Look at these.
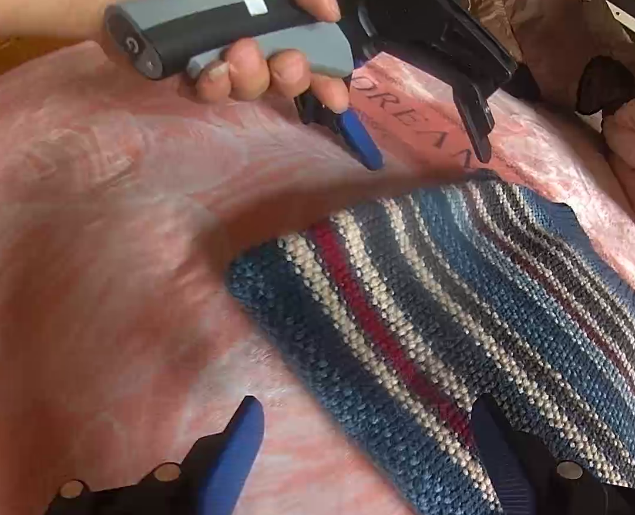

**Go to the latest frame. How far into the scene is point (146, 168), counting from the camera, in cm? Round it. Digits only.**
25

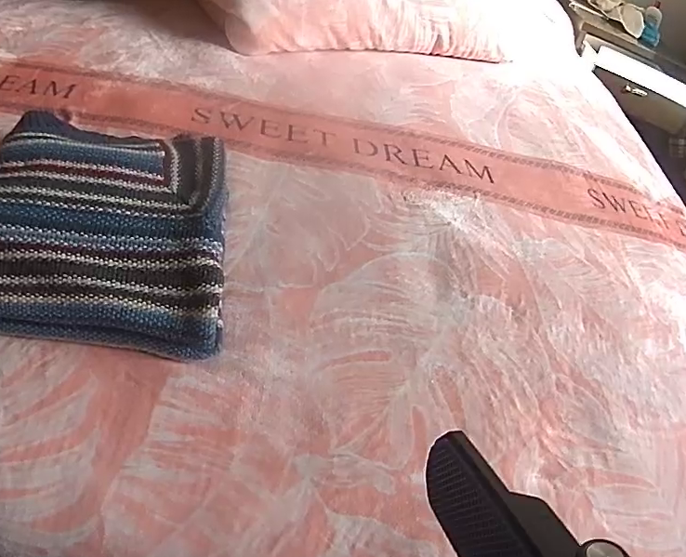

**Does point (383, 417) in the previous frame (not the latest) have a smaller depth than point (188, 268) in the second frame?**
Yes

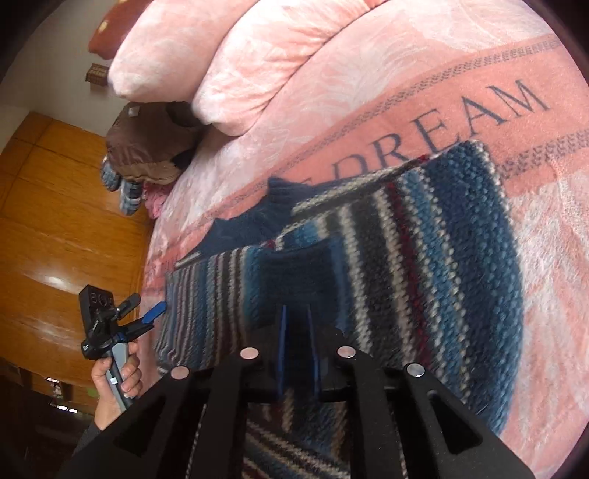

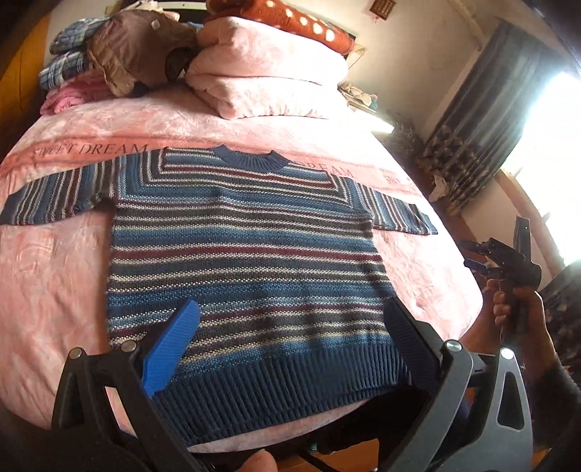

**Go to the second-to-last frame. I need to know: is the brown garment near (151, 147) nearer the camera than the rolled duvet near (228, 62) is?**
No

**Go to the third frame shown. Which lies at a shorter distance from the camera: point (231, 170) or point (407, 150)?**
point (407, 150)

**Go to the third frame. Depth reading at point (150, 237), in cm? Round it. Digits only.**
186

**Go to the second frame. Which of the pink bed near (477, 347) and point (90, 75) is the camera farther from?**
point (90, 75)

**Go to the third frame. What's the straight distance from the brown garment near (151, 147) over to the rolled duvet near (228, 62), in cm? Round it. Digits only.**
49

